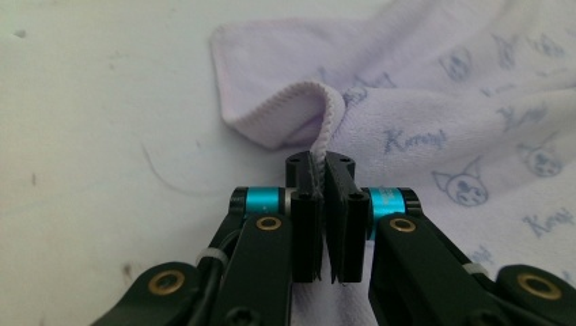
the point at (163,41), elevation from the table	0.000 m
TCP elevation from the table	0.018 m
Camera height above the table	0.115 m
